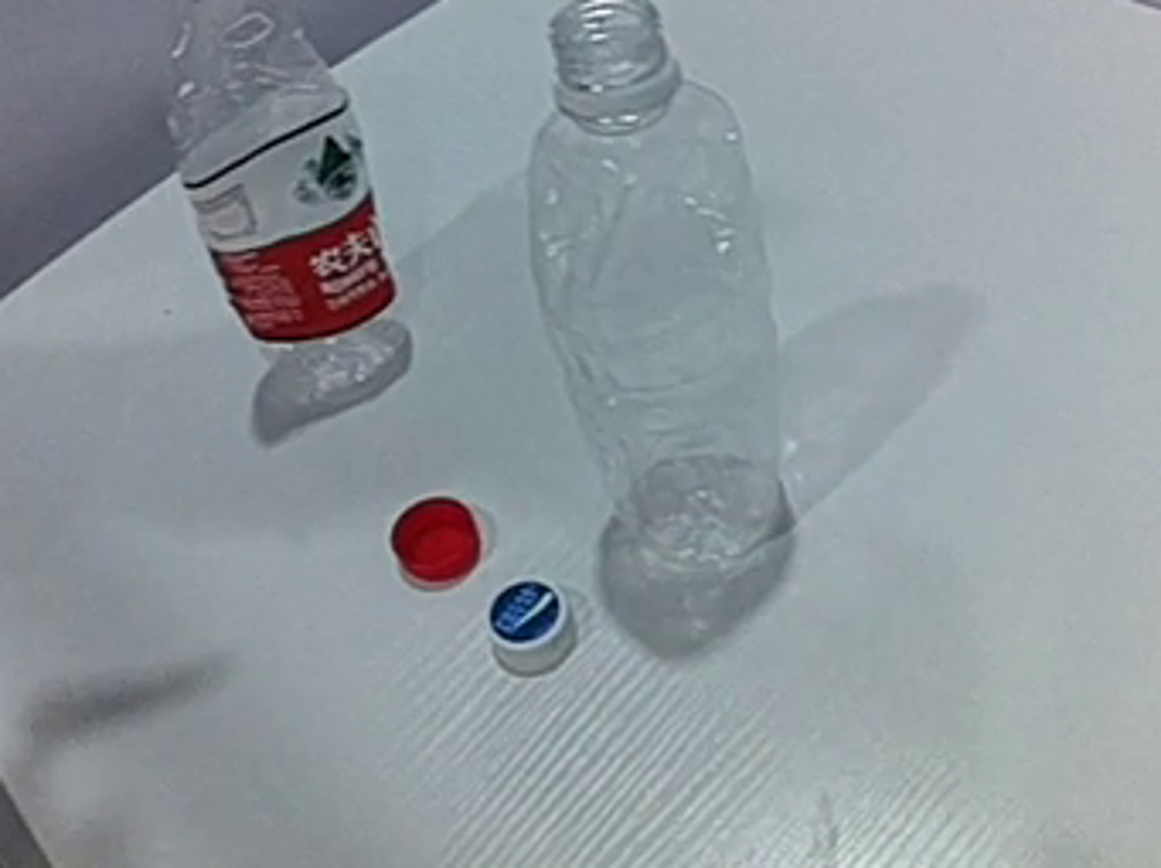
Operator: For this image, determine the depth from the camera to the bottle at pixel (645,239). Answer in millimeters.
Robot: 312
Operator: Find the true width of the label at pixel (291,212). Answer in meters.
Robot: 0.070
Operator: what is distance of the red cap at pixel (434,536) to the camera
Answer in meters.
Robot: 0.433
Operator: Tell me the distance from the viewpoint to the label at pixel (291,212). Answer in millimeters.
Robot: 446
